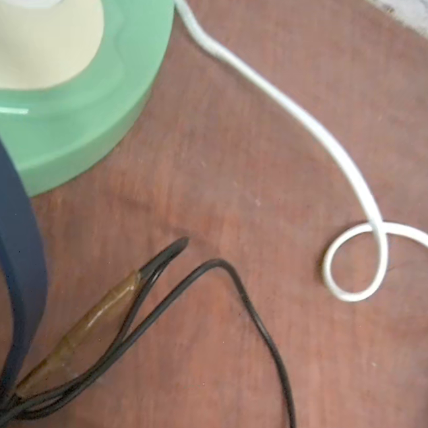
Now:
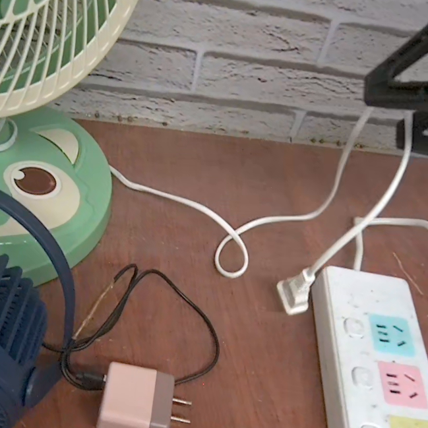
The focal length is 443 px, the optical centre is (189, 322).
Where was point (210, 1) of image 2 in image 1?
out of view
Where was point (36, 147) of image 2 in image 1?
out of view
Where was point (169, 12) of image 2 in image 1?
out of view
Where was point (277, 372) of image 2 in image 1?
out of view
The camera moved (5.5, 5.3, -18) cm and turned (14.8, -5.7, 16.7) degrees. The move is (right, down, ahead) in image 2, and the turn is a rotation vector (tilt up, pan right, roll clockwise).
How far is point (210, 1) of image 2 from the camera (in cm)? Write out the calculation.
Match in image 1: out of view, so can't triangulate
Estimated depth ≈ 44.8 cm
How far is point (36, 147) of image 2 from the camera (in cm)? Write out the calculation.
Match in image 1: out of view, so can't triangulate
Estimated depth ≈ 37.8 cm
